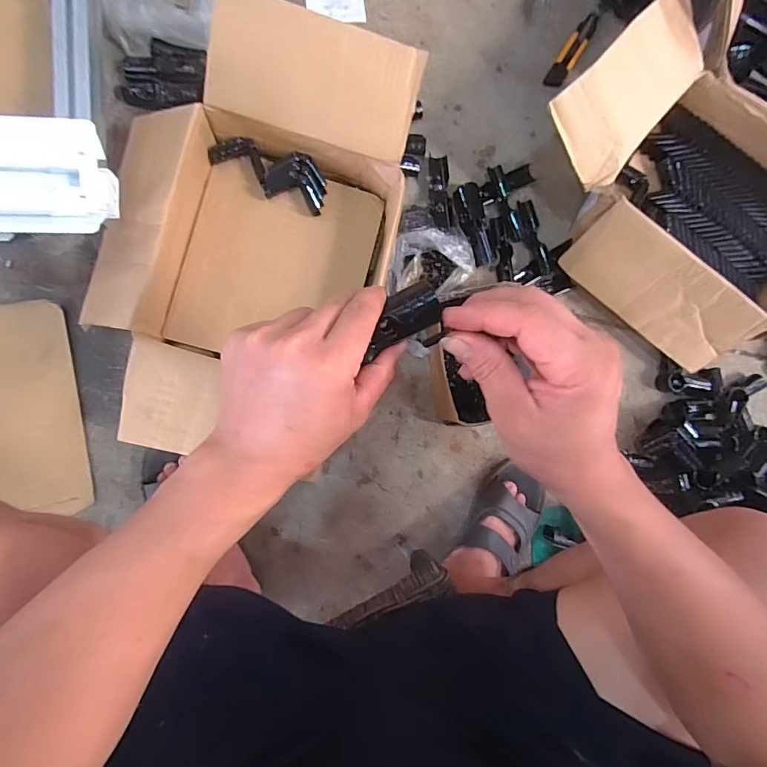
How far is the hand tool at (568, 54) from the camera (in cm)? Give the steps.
Opposite edges: (597, 11), (550, 87)
True size across the view ≈ 15.8 cm
Size in the image = √((597 - 550)² + (87 - 11)²) = 89 px
Focal length ≈ 450 px
Depth = focal length × true size / size in the image = 450 × 15.8 / 89 = 79.9 cm
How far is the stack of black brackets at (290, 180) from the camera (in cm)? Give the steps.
Opposite edges: (265, 170), (327, 193)
True size across the view ≈ 9.7 cm
Size in the image = √((327 - 265)² + (193 - 170)²) = 66 px
Depth = focal length × true size / size in the image = 450 × 9.7 / 66 = 66.1 cm
